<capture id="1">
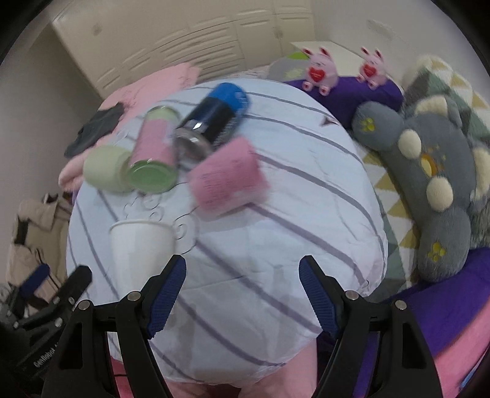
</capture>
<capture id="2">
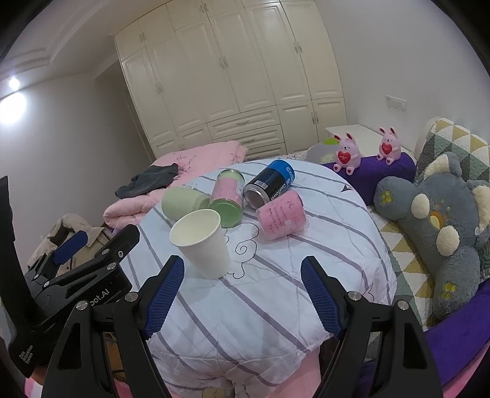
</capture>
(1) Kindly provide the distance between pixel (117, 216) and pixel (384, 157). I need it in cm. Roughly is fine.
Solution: 159
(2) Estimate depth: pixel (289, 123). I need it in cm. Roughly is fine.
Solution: 187
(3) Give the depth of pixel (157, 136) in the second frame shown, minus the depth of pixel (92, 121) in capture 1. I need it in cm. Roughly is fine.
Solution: 127
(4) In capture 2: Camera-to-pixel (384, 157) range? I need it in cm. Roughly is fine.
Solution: 64
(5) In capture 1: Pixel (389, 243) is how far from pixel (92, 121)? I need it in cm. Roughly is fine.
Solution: 152
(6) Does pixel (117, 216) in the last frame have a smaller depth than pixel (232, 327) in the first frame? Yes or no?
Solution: No
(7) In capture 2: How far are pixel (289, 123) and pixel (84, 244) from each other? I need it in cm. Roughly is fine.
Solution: 209
